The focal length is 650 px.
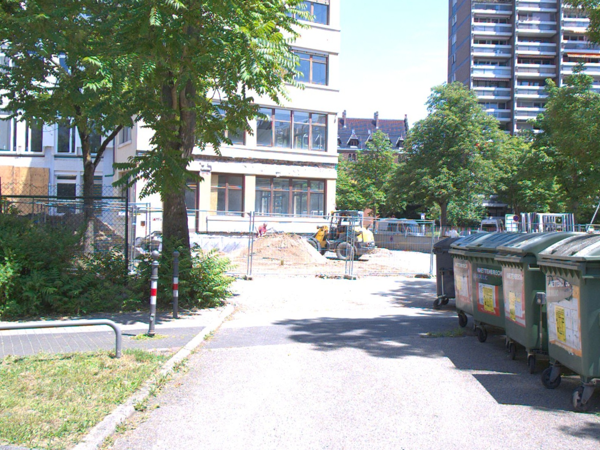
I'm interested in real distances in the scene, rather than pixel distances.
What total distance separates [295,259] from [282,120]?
65.0ft

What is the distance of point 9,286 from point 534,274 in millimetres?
7779

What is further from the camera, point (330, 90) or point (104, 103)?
point (330, 90)

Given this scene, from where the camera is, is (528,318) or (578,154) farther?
(578,154)

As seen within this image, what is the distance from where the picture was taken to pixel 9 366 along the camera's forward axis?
682 centimetres

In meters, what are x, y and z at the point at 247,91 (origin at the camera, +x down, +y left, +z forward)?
(-1.92, 0.79, 9.85)

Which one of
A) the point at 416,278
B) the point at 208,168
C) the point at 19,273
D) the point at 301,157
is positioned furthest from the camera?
the point at 301,157

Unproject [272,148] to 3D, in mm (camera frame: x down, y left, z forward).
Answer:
(-4621, 1766, 41541)

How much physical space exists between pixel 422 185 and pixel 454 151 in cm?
740

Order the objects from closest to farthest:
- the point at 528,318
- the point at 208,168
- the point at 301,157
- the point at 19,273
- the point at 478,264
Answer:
the point at 528,318, the point at 478,264, the point at 19,273, the point at 208,168, the point at 301,157

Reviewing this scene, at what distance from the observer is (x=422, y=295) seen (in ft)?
53.5

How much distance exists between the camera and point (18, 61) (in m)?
11.6

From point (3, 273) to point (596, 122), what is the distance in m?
13.0

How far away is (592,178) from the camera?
131 ft

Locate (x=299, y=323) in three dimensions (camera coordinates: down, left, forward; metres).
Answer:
(1.52, 0.00, 10.66)

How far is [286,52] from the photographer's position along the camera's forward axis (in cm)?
943

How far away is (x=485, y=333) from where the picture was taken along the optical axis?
9.09 m

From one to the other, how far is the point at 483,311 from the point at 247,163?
108 feet

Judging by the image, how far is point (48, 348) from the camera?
25.5 feet

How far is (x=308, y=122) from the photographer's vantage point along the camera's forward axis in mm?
43044

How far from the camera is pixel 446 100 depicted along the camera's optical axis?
52.3 m

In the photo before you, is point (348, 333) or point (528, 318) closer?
point (528, 318)

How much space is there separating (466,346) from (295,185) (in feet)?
133
